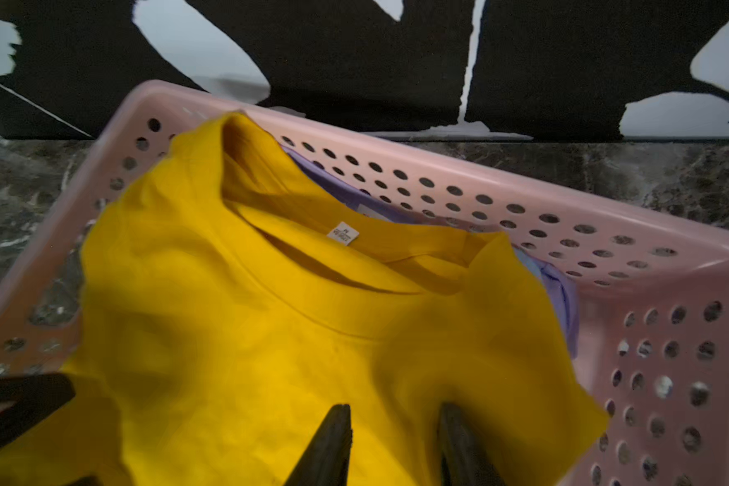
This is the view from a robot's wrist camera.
Are you pointing at the basket at (555, 205) closely enough that the miss is under 3.5 cm? Format: JSON
Answer: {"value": false}
how much the gripper must go left-right, up-down and front-back for touching the lilac t-shirt at (349, 193) (cm)? Format: JSON Use signs: + is left and up and forward.
Answer: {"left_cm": 2.8, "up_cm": 4.0, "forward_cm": 11.6}
How long is a straight line from the fingertips to the mustard yellow t-shirt at (255, 343) (cm)? Format: JSON
Answer: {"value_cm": 8.7}
With 7 cm more along my pointing direction, would I still be short of the basket at (555, 205)? Format: JSON
Answer: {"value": false}
